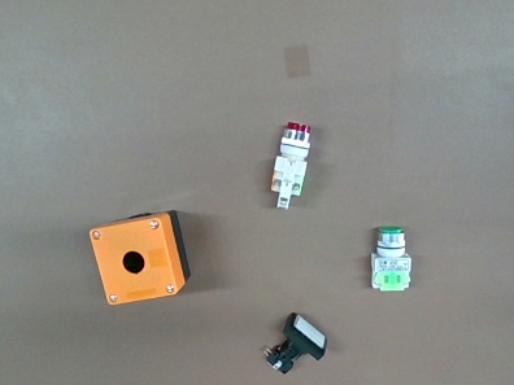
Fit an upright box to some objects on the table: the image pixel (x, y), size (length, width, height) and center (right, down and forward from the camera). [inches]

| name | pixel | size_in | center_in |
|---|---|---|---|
| orange square box | [139, 257] | [3.1, 3.1, 2.6] | [-4.4, 2.4, 20.3] |

